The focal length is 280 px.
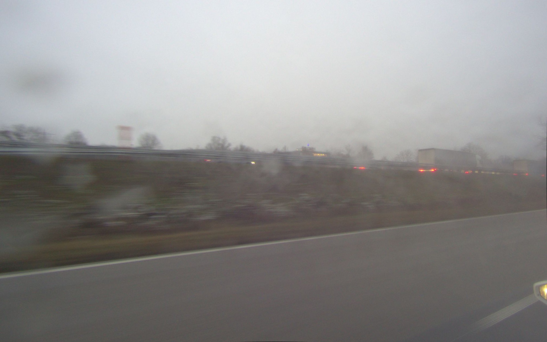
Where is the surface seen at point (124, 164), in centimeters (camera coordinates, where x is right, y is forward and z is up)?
(-828, 1538, 45)

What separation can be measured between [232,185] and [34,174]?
9.53 m

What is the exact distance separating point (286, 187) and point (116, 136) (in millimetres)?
11188

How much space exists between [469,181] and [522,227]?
29166 mm

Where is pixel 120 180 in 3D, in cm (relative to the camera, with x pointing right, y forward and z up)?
(-792, 1431, -37)

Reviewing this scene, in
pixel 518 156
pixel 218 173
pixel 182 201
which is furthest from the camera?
pixel 518 156

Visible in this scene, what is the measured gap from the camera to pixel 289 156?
74.3 ft

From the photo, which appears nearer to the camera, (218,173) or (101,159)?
(101,159)

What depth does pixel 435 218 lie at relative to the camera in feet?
31.4

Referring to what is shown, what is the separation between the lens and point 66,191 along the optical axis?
1280cm

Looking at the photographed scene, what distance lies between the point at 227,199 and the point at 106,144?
8.54 meters

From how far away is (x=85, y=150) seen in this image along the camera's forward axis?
15.7 metres

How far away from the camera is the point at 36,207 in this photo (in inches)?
468

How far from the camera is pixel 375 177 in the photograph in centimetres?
2459

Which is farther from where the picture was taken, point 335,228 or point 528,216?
point 528,216

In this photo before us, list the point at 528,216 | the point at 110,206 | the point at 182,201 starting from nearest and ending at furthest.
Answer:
the point at 528,216 → the point at 110,206 → the point at 182,201

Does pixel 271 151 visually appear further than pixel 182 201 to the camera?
Yes

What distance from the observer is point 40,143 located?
15779 millimetres

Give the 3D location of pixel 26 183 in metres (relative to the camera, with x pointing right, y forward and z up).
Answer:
(-11.11, 12.53, -0.43)

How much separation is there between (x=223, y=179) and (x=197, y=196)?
7.86ft

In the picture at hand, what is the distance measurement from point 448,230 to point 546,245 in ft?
6.43

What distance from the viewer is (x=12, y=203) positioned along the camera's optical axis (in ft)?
38.2

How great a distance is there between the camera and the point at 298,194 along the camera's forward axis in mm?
18804
